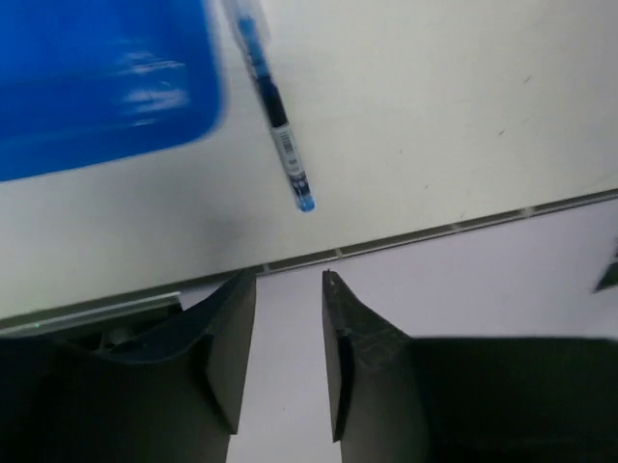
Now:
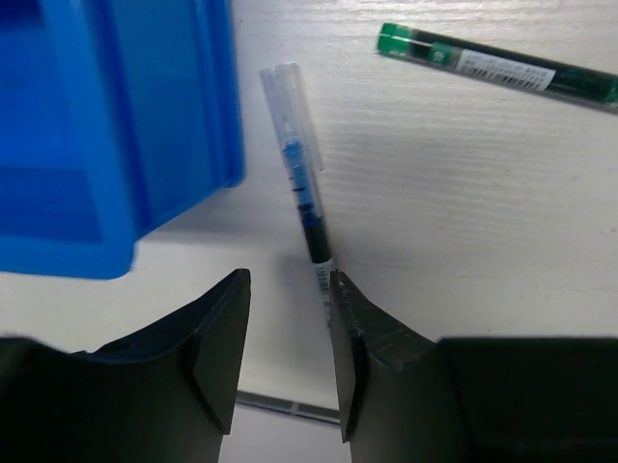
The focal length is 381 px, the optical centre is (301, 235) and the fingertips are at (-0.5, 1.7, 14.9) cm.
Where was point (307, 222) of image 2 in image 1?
[266, 93]
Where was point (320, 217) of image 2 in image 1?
[275, 87]
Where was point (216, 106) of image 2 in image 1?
out of view
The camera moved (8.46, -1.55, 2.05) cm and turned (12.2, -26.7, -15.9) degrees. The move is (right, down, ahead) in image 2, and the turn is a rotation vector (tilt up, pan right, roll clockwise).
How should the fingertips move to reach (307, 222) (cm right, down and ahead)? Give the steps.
Match in image 1: (266, 93)
Lens distortion: small
With the camera's turn undone = (266, 93) rotated by (-12.2, 26.7, 15.9) degrees = (478, 193)
Shift in x = 478 - 307 = 171 px
Pixels from centre = 478 - 301 = 177 px
Depth = (focal length · move right - pixels from centre · move ahead) / shift = (381 · 8.46 - 177 · 2.05) / 171 = (3223.26 - 362.85) / 171 = 2860.41 / 171 = 16.7 cm
Right of the camera = (x - centre x) · depth / focal length = (307 - 301) · 16.7 / 381 = 0.3 cm
Down from the camera = (y - centre y) · depth / focal length = (222 - 235) · 16.7 / 381 = -0.6 cm
Offset = (right, down, depth) - fingertips = (0.3, -0.6, 16.7) - (-0.5, 1.7, 14.9) = (0.8, -2.3, 1.8) cm
Would closing now pinch that exact spot? no
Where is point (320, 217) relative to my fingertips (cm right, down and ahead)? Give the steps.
Match in image 1: (275, 87)
Lens distortion: small
With the camera's turn undone = (275, 87) rotated by (-12.2, 26.7, 15.9) degrees = (489, 189)
Shift in x = 489 - 320 = 169 px
Pixels from centre = 489 - 301 = 188 px
Depth = (focal length · move right - pixels from centre · move ahead) / shift = (381 · 8.46 - 188 · 2.05) / 169 = (3223.26 - 385.4) / 169 = 2837.86 / 169 = 16.8 cm
Right of the camera = (x - centre x) · depth / focal length = (320 - 301) · 16.8 / 381 = 0.8 cm
Down from the camera = (y - centre y) · depth / focal length = (217 - 235) · 16.8 / 381 = -0.8 cm
Offset = (right, down, depth) - fingertips = (0.8, -0.8, 16.8) - (-0.5, 1.7, 14.9) = (1.3, -2.5, 1.9) cm
Would closing now pinch that exact spot? no
